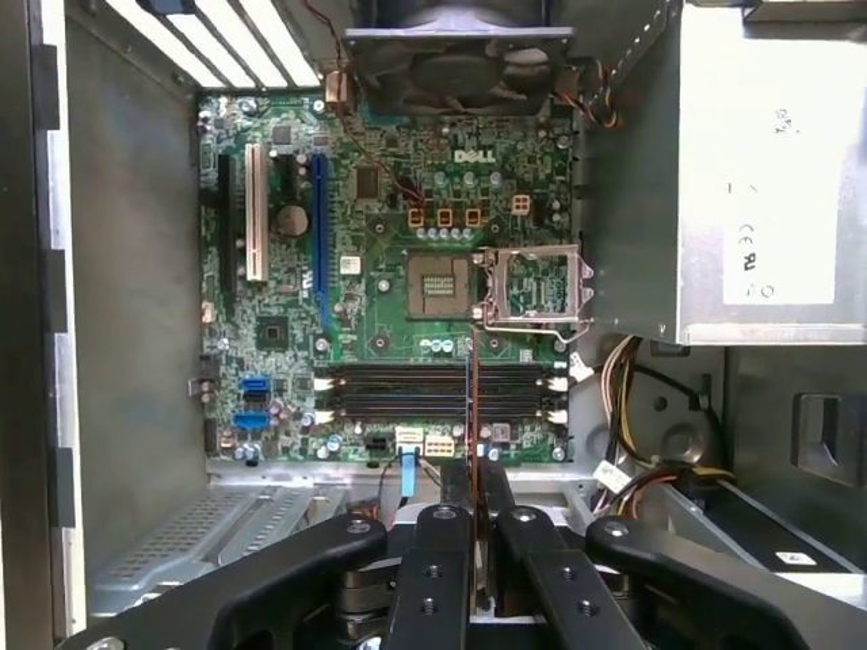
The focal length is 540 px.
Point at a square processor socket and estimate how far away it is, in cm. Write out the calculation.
Position in the image: (438, 278)
Opposite edges: (438, 255), (438, 318)
Size in pixels = 318 - 255 = 63 px
Actual size ~ 4.1 cm
Depth = focal length * actual size / size in pixels = 540 * 4.1 / 63 = 35.1 cm
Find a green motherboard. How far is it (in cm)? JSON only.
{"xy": [366, 287], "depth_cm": 35.1}
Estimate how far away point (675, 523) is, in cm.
29.5
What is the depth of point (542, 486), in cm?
36.0
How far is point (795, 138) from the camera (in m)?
0.202
